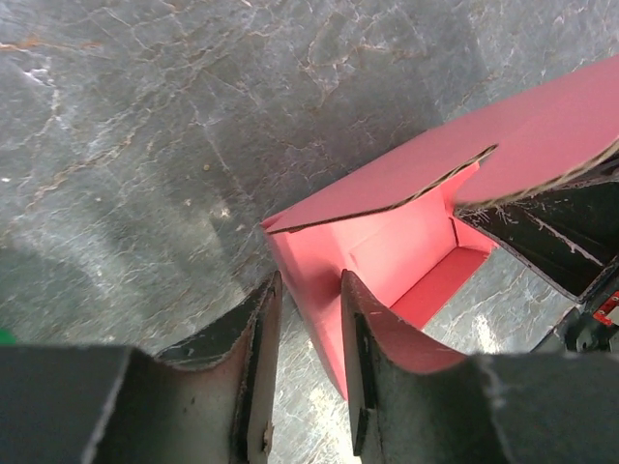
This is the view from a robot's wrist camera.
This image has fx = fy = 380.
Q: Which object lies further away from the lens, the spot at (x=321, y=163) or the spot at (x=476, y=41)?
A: spot at (x=476, y=41)
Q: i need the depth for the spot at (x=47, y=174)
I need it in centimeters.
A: 13.9
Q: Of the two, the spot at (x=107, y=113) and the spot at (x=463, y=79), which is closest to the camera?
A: spot at (x=107, y=113)
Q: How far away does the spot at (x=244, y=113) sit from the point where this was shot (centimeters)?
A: 17.2
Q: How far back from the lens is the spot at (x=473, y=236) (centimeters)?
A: 22.8
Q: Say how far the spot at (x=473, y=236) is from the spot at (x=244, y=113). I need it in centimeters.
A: 15.0
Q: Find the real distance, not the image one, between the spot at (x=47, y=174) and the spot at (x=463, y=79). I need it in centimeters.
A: 22.8
